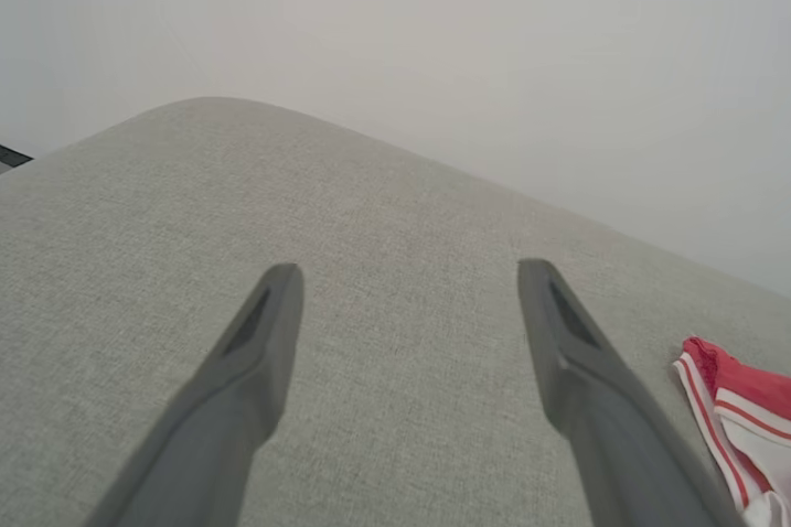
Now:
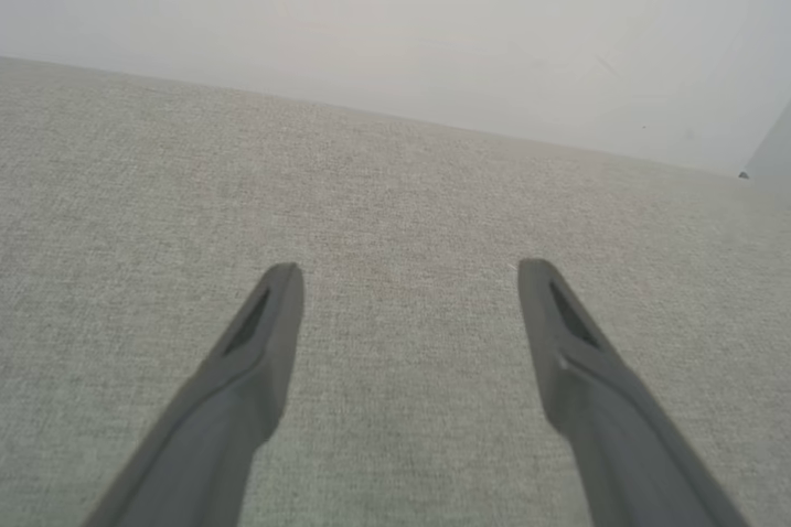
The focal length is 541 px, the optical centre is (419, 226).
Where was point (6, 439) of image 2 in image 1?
[431, 333]
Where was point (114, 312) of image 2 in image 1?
[467, 290]
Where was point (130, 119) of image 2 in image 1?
[444, 186]
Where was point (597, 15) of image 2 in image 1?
[769, 177]
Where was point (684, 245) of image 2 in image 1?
out of view
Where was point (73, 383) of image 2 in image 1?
[456, 317]
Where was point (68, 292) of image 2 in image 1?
[443, 274]
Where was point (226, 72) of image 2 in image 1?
[459, 163]
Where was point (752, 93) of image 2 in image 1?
out of view
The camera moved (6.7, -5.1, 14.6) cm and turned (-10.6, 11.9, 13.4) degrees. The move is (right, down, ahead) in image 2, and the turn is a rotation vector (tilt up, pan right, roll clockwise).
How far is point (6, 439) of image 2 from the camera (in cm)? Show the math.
Same point in image 1: (431, 333)
Lens distortion: too large to triangulate
Depth by eye ≈ 14.5 cm
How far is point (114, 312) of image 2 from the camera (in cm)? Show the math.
Same point in image 1: (467, 290)
Lens distortion: small
Without the rotation = (467, 290) rotated by (10.6, -11.9, -13.4) degrees = (357, 190)
Parallax in x = 357 - 114 = 243 px
Pixels from centre = 357 - 419 = -62 px
Depth = (focal length × move right - pixels from centre × move ahead) / parallax = (541 × 6.7 - (-62) × 14.6) / 243 = (3624.7 - (-905.2)) / 243 = 4529.9 / 243 = 18.6 cm
